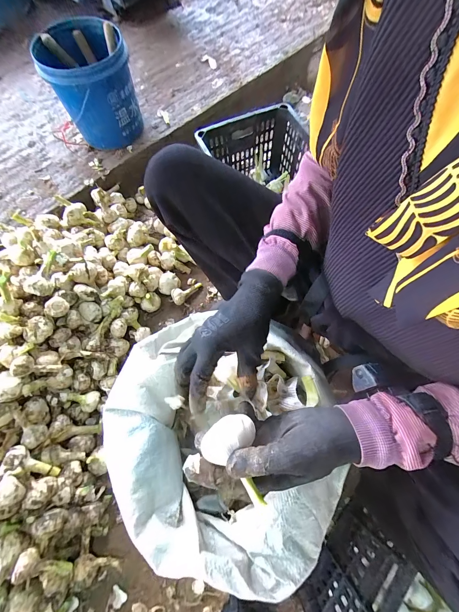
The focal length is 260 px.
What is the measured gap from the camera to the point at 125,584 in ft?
1.803

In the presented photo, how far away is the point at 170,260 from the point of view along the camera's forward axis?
783 millimetres

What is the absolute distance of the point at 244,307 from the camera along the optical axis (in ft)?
0.974

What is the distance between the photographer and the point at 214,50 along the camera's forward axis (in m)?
1.122

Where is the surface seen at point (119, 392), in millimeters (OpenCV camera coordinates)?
(-157, 123, 364)

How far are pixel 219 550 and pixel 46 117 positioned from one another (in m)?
1.248

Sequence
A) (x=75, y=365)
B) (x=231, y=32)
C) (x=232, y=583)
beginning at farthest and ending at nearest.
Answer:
(x=231, y=32), (x=75, y=365), (x=232, y=583)

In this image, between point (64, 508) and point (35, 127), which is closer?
point (64, 508)

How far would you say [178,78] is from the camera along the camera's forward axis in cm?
100.1

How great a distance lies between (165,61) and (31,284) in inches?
41.18

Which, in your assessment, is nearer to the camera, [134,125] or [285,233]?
[285,233]

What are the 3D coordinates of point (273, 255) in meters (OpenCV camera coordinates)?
(0.055, -0.063, 0.317)

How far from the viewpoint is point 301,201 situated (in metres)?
0.330

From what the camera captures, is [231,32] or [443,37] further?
[231,32]

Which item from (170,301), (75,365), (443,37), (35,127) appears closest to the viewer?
(443,37)

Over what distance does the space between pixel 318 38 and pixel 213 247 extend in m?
1.381

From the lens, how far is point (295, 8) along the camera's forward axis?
4.306 feet

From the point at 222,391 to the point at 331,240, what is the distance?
0.886 ft

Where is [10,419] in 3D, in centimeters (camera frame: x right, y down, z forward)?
(-45.0, 23.2, 52.3)

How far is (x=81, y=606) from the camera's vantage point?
0.533 meters

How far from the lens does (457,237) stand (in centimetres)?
15.0

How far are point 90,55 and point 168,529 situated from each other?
1.102 metres

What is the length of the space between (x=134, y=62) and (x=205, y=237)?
41.91 inches
